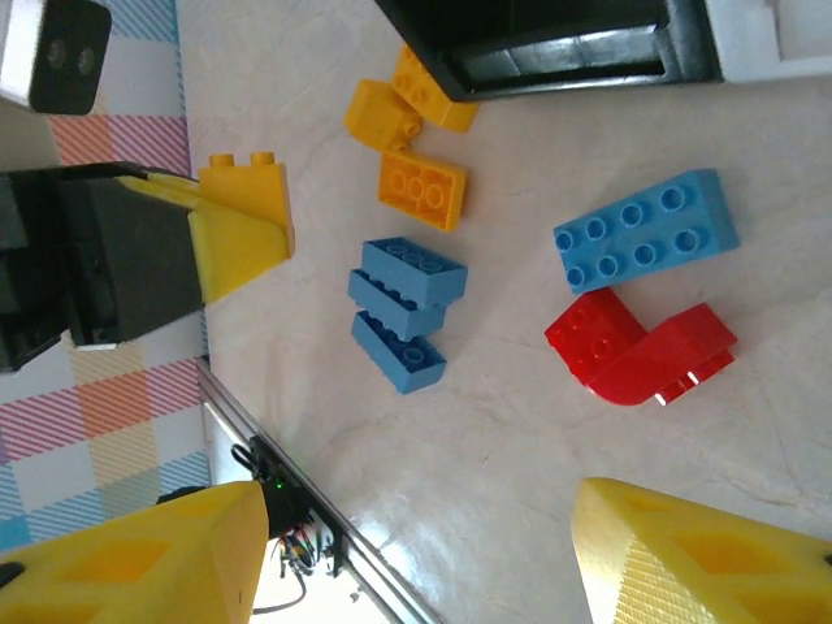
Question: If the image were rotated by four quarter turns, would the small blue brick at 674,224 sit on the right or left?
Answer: Right.

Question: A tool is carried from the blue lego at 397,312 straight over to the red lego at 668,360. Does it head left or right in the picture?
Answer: Right.

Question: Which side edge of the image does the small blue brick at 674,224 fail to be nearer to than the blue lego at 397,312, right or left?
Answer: Left.

